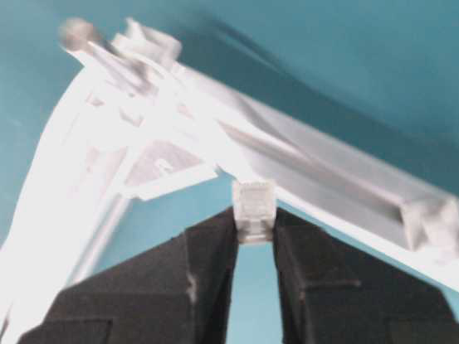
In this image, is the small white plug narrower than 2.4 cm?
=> yes
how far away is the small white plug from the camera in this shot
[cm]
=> 14.8 cm
